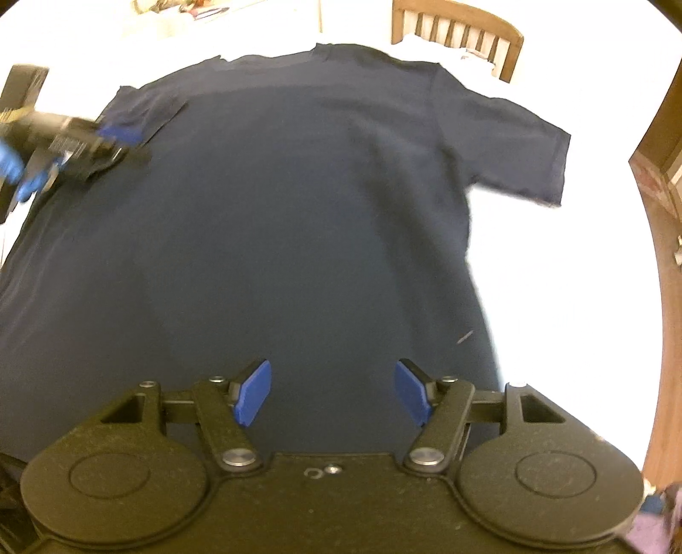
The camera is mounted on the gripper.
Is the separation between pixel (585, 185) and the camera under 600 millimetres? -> yes
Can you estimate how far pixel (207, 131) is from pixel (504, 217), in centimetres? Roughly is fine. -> Roughly 32 centimetres in a straight line.
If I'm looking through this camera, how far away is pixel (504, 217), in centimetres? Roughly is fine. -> Close to 25 centimetres.
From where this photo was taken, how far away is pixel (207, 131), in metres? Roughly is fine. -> Roughly 0.31 metres from the viewpoint.
